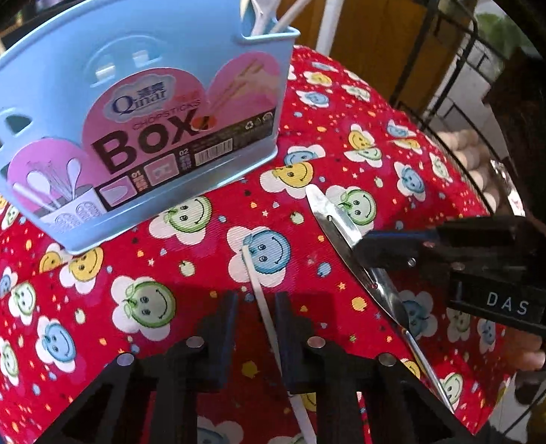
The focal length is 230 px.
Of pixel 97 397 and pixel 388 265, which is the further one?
pixel 388 265

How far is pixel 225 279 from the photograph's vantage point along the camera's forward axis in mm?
121

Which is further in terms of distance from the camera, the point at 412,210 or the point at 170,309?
the point at 412,210

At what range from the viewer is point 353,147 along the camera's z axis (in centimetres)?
20.8

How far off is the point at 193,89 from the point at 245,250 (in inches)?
3.55

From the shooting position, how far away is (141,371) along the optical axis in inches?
2.28

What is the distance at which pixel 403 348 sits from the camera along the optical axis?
0.11 m

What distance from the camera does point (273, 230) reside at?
14.1 cm

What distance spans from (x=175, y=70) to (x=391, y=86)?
36.68 inches

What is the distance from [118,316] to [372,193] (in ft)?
0.61

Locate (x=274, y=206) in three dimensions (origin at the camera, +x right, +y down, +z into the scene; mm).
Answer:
(1, -10, 148)

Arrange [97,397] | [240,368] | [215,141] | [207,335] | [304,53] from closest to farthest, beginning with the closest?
[97,397] < [207,335] < [240,368] < [215,141] < [304,53]

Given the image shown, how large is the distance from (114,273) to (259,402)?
4.21 inches

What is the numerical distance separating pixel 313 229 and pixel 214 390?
0.362ft

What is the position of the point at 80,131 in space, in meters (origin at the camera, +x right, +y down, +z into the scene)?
(-0.080, -0.041, 0.067)

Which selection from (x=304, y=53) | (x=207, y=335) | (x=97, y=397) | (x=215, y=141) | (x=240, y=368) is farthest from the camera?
(x=304, y=53)

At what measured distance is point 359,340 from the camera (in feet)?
0.38

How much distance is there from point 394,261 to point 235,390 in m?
0.11

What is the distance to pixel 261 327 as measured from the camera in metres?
0.11

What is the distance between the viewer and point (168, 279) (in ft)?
0.37

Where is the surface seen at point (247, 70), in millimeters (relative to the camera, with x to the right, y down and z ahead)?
(-12, -78, 100)

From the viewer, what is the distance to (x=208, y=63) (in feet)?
0.27
